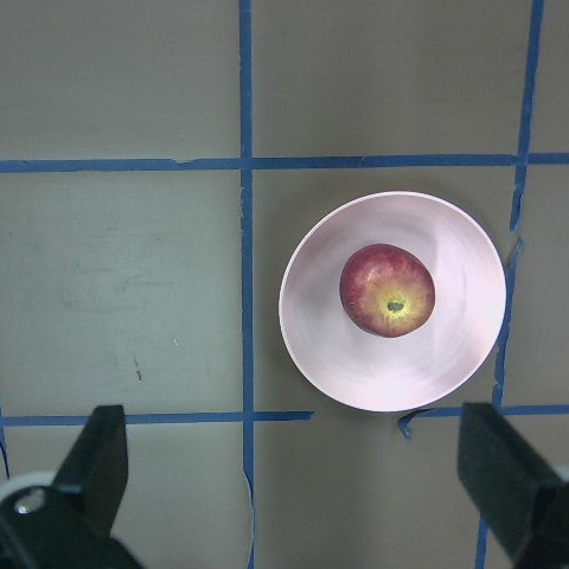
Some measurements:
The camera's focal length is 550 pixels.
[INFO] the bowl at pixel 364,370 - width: 20 centimetres.
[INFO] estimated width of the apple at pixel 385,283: 8 centimetres.
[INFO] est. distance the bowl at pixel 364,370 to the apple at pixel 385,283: 12 centimetres.
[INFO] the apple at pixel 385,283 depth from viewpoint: 42 centimetres.
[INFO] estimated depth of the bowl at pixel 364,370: 51 centimetres.
